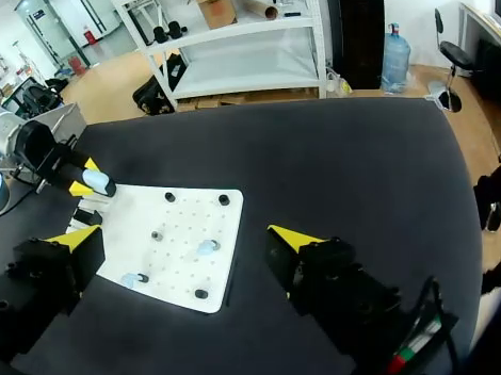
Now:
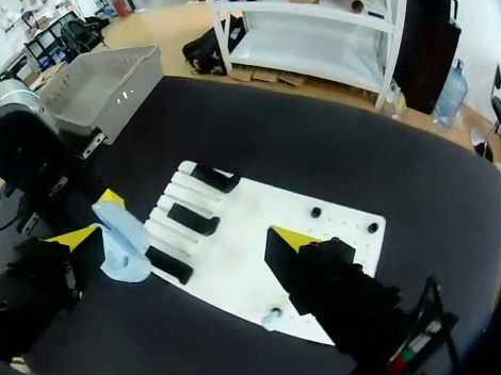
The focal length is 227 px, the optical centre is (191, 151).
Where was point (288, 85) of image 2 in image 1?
[230, 105]
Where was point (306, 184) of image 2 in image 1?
[169, 179]
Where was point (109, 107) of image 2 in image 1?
hidden
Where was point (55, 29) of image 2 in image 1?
[19, 95]
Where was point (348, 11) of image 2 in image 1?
[264, 20]
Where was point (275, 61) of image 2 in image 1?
[215, 87]
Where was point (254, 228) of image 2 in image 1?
[129, 219]
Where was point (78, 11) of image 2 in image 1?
[38, 75]
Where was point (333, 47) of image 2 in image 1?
[267, 58]
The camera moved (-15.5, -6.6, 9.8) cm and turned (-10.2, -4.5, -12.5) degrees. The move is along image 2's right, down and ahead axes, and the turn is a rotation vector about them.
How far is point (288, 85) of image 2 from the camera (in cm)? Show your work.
Match in image 1: (230, 105)
Lens distortion: too large to triangulate
Depth ≈ 137.8 cm
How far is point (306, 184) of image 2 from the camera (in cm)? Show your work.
Match in image 1: (169, 179)
Lens distortion: too large to triangulate
Depth ≈ 26.0 cm
